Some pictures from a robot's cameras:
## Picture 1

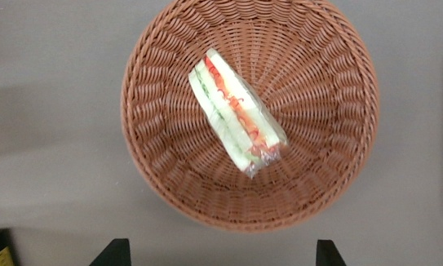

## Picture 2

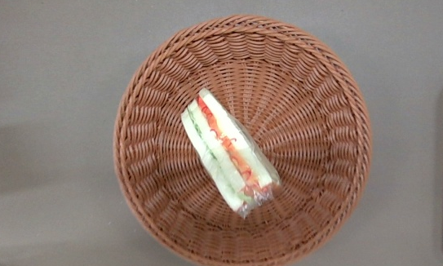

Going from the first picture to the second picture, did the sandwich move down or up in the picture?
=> Down
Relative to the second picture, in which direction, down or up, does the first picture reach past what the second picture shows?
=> Down
